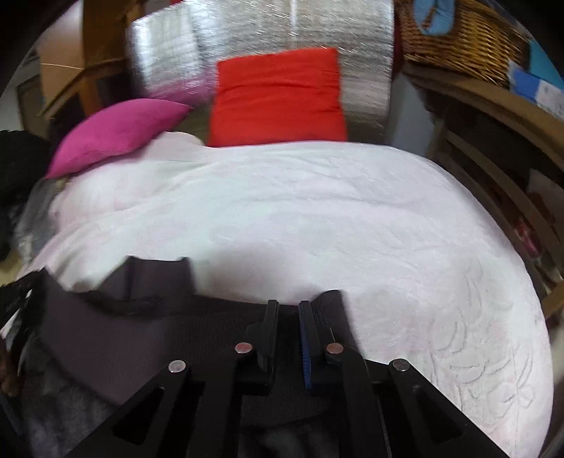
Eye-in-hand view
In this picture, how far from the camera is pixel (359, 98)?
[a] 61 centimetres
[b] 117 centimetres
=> [a]
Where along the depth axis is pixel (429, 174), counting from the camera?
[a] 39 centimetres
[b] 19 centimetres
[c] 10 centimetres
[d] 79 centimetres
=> [a]
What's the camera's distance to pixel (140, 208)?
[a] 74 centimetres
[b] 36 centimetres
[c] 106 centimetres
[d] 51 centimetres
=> [b]
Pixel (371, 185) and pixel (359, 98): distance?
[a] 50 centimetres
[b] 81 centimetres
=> [a]
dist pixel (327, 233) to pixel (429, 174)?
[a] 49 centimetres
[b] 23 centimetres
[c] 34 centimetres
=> [c]
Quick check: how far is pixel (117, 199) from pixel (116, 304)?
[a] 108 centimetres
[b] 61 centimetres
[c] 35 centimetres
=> [c]
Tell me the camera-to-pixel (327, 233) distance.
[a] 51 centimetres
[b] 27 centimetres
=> [b]
